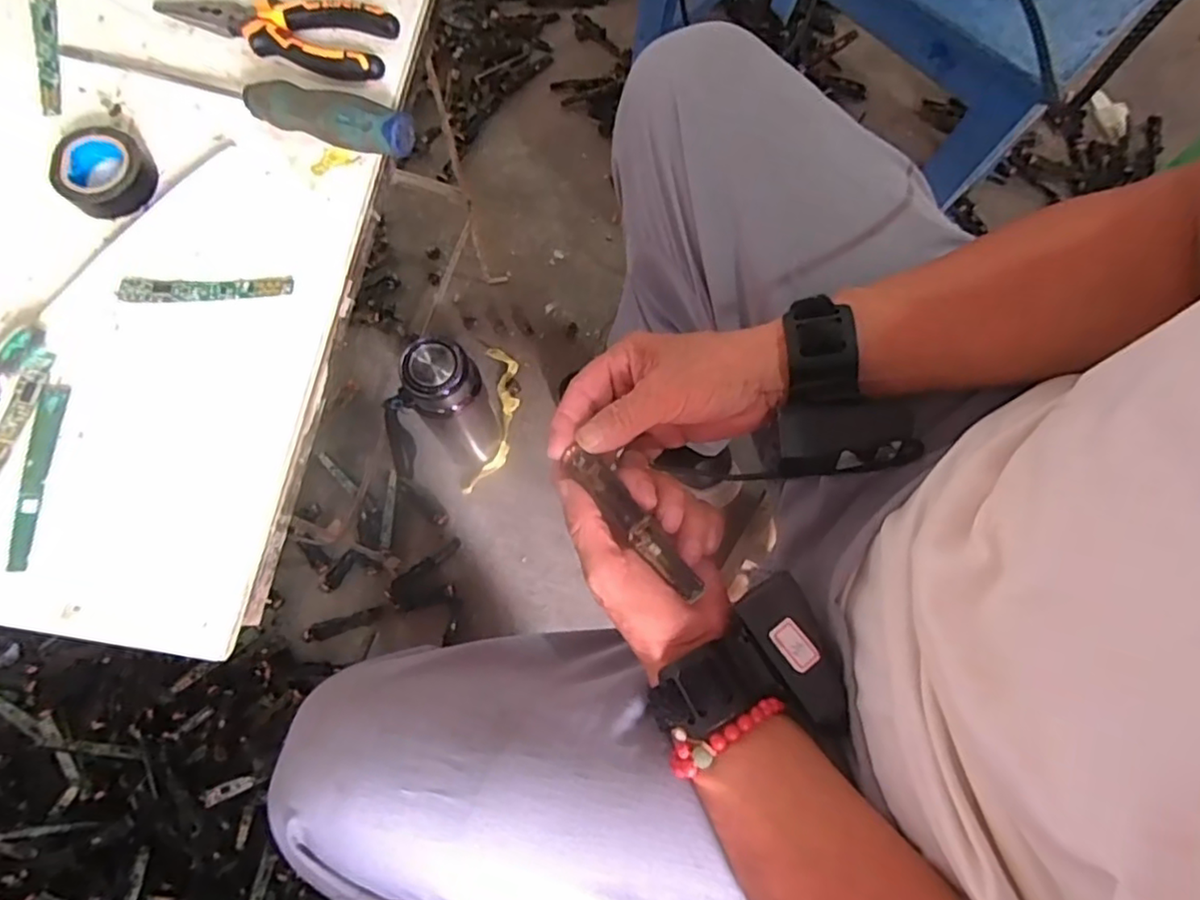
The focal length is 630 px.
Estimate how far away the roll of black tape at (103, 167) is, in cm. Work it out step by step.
Edge pixels: (48, 174), (158, 174)
Physical size ≈ 6.6 cm
Apparent size = 158 - 48 = 110 px
Depth = focal length · physical size / apparent size = 630 · 6.6 / 110 = 37.8 cm
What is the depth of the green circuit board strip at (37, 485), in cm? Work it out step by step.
Edge pixels: (57, 384), (11, 572)
Physical size ≈ 10.2 cm
Apparent size = √((57 - 11)² + (572 - 384)²) = 194 px
Depth = focal length · physical size / apparent size = 630 · 10.2 / 194 = 33.1 cm
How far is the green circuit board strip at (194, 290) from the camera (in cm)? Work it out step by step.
Edge pixels: (116, 291), (293, 289)
Physical size ≈ 10.3 cm
Apparent size = √((293 - 116)² + (291 - 289)²) = 177 px
Depth = focal length · physical size / apparent size = 630 · 10.3 / 177 = 36.7 cm
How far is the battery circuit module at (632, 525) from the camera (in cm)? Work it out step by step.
Edge pixels: (574, 446), (691, 603)
Physical size ≈ 10.7 cm
Apparent size = √((691 - 574)² + (603 - 446)²) = 196 px
Depth = focal length · physical size / apparent size = 630 · 10.7 / 196 = 34.4 cm
